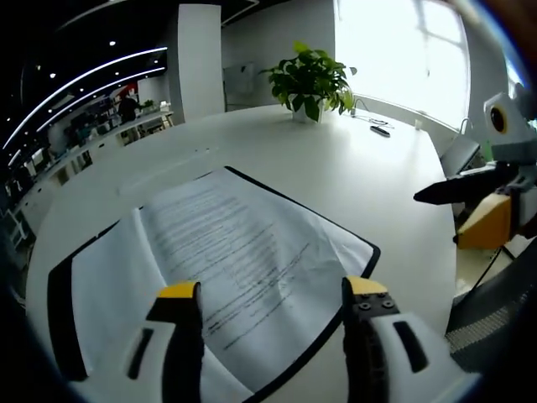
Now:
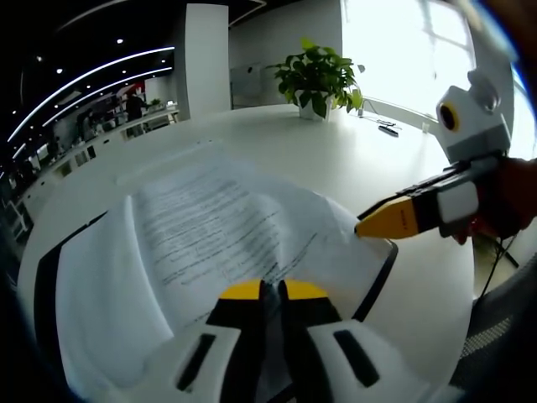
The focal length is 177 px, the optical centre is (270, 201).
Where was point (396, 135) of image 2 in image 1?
[388, 136]
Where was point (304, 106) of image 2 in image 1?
[297, 110]
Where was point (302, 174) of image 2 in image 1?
[295, 183]
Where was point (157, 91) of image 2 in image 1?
[150, 91]
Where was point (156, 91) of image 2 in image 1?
[149, 91]
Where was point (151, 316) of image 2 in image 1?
hidden
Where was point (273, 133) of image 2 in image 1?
[268, 140]
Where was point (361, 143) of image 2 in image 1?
[352, 146]
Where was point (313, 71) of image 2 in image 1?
[306, 75]
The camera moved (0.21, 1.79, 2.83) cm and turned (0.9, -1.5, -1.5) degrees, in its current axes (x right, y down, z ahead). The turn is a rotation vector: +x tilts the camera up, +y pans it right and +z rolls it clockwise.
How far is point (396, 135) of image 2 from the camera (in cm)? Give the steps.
Match in image 1: (388, 136)
Lens distortion: too large to triangulate
Depth by eye ≈ 58.4 cm
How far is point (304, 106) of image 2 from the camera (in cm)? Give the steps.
Match in image 1: (297, 110)
Lens distortion: too large to triangulate
Depth by eye ≈ 60.7 cm
